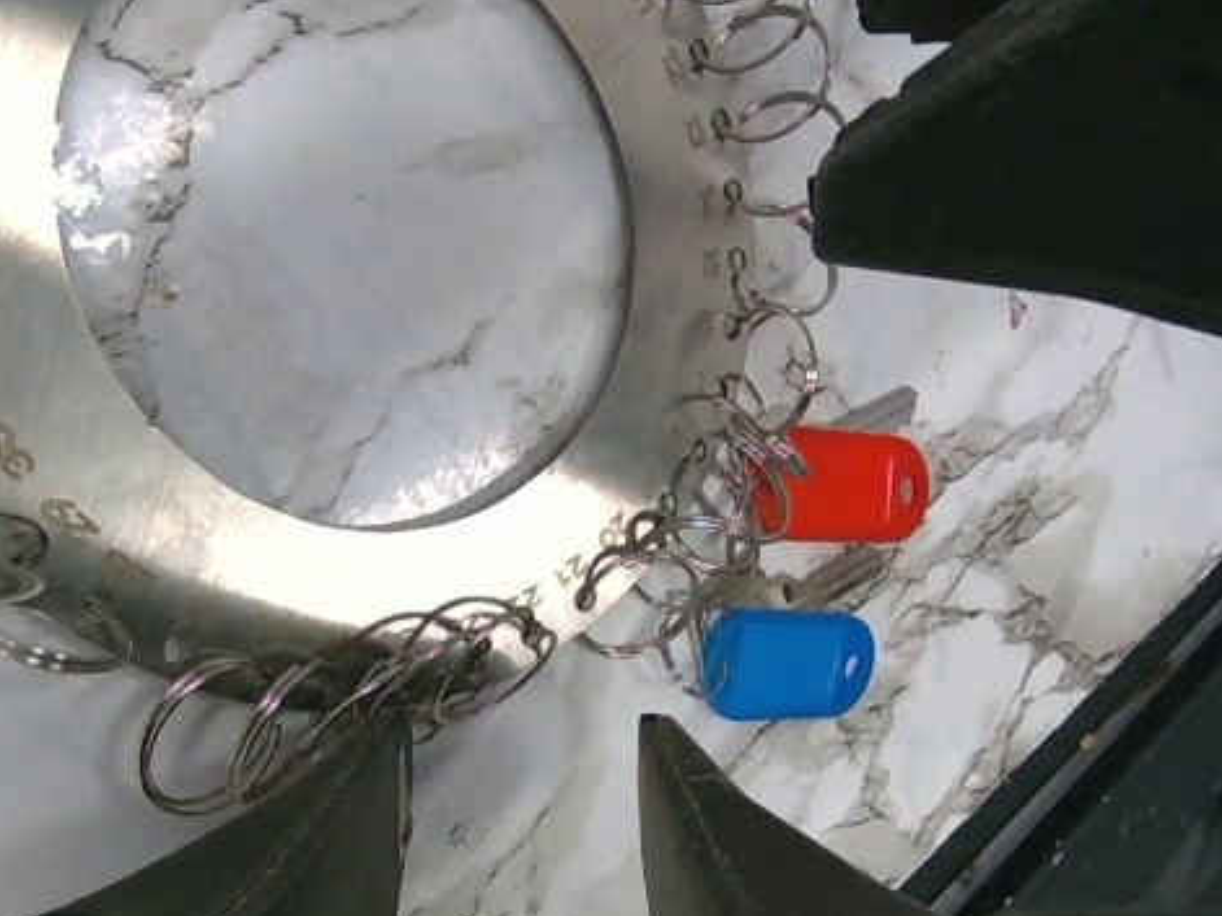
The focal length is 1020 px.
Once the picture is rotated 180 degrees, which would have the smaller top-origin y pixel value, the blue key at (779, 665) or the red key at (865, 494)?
the blue key
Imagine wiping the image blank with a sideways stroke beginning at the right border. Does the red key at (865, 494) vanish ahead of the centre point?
yes
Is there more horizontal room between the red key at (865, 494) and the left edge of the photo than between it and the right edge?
yes
